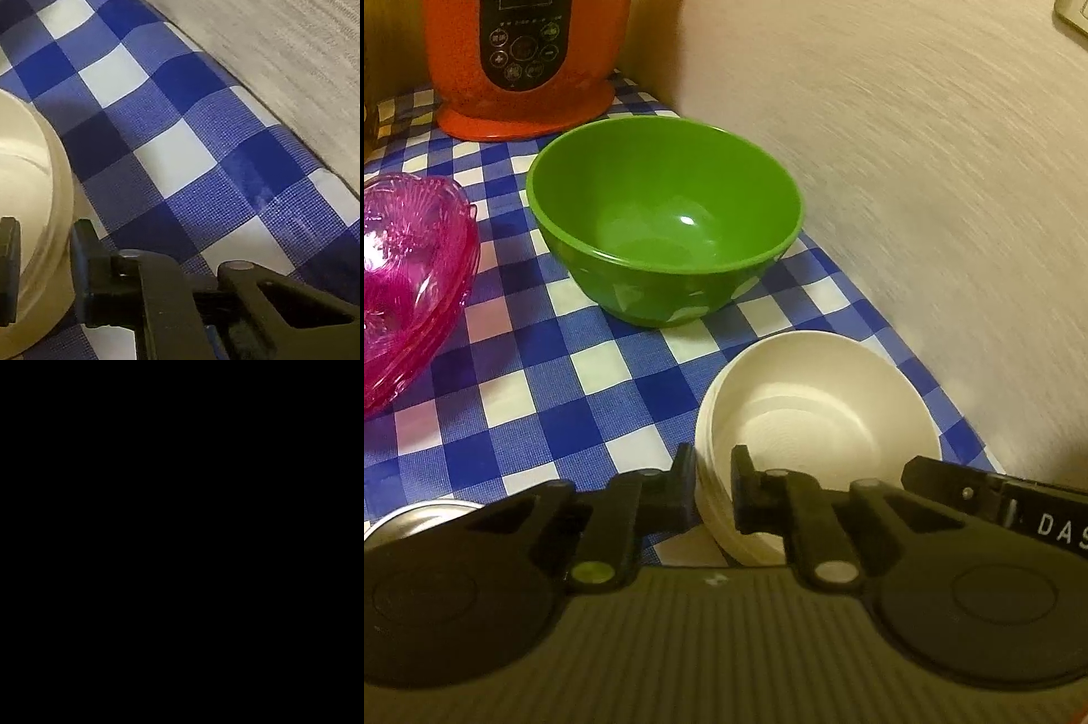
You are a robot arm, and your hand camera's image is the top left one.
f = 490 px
nearest to cam (the surface at (29, 175)|the surface at (259, 285)):
surface at (259, 285)
the surface at (217, 159) depth estimate (inches):
8.6
the surface at (127, 188) depth (inches):
8.6
the surface at (279, 150) depth estimate (inches):
8.5
camera range to the surface at (278, 267) (inches):
7.7
the surface at (330, 114) depth estimate (inches):
7.4
